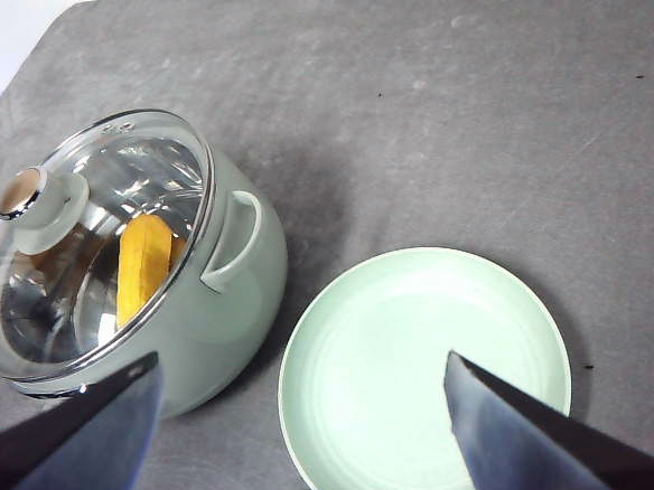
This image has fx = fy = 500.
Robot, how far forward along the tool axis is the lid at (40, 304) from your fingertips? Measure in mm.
Approximately 287 mm
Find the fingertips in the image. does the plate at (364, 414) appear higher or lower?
Lower
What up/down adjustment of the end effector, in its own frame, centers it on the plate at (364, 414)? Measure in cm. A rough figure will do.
Down 16 cm
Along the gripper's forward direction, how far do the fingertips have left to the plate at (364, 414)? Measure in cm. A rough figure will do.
Approximately 19 cm
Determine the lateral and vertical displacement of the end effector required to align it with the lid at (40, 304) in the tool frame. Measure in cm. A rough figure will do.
Left 23 cm, down 12 cm
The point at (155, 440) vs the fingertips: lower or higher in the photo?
Lower
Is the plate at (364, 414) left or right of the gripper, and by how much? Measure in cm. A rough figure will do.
Right 4 cm
